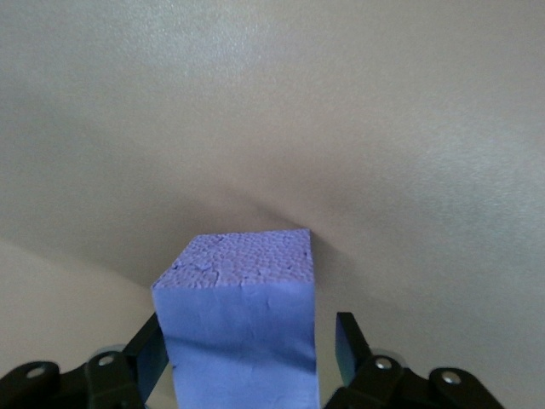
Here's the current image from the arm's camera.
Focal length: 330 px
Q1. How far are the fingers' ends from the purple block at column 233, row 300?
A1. approximately 0.051 m

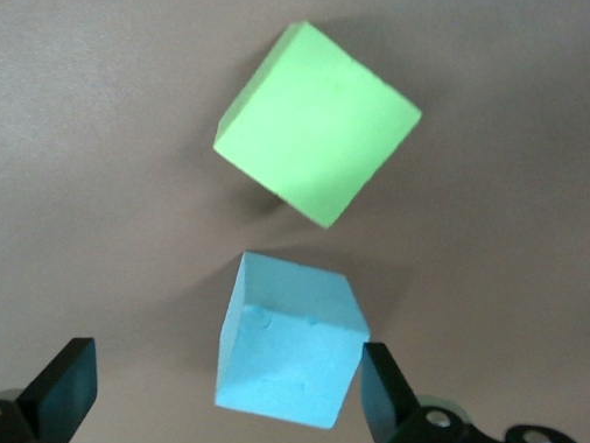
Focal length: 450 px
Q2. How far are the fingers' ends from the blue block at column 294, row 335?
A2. approximately 0.052 m

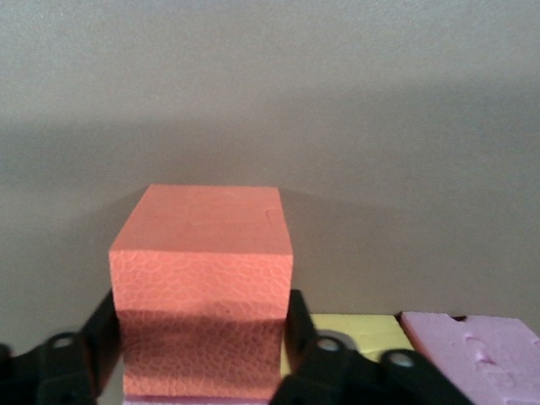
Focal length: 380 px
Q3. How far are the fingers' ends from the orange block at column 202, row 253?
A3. approximately 0.059 m

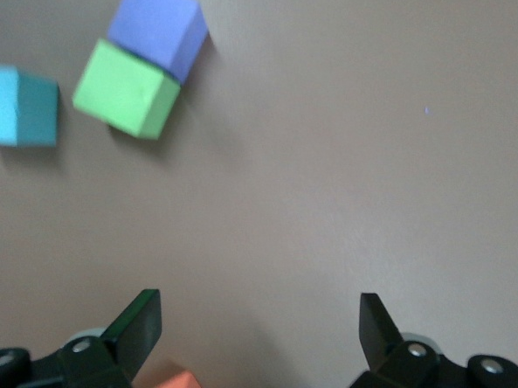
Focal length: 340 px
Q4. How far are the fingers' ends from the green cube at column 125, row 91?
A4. approximately 0.225 m

